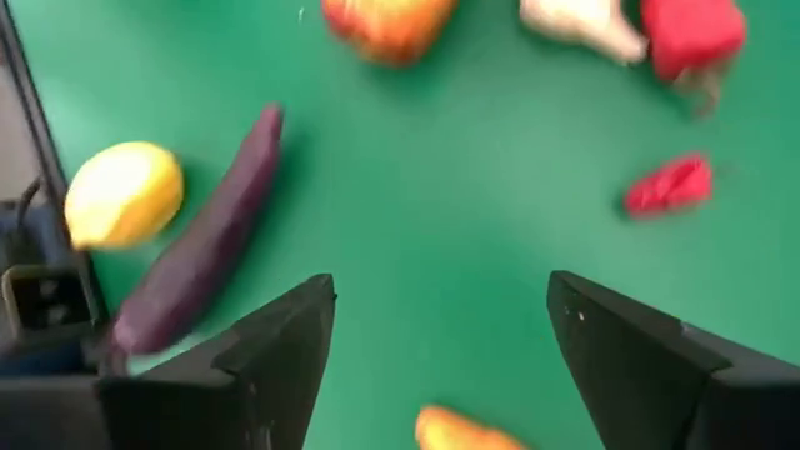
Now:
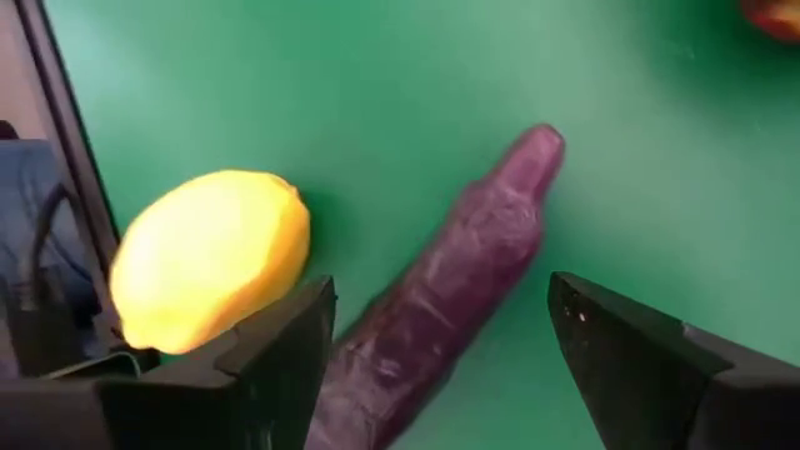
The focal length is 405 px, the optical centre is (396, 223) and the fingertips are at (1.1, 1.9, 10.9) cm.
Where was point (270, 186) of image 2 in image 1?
[149, 149]
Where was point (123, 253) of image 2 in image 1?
[70, 191]
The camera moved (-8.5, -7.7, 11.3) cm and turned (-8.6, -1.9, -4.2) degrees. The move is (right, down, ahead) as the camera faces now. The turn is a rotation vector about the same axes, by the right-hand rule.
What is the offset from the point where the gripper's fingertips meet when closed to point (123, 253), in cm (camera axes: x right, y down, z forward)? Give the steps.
In image 1: (70, 191)
Lens distortion: small
Without the rotation = (70, 191) rotated by (8.6, 1.9, 4.2) degrees = (88, 107)
Shift in y = 107 - 253 = -146 px
Pixels from centre = 107 - 223 = -116 px
Depth = (focal length * move down - pixels from centre * move ahead) / shift = (405 * (-7.7) - (-116) * 11.3) / (-146) = (-3118.5 - (-1310.8)) / (-146) = -1807.7 / (-146) = 12.4 cm
Right of the camera = (x - centre x) * depth / focal length = (123 - 396) * 12.4 / 405 = -8.4 cm
Down from the camera = (y - centre y) * depth / focal length = (253 - 223) * 12.4 / 405 = 0.9 cm
Offset = (right, down, depth) - fingertips = (-8.4, 0.9, 12.4) - (1.1, 1.9, 10.9) = (-9.5, -1.0, 1.5) cm
Between the fingers? no
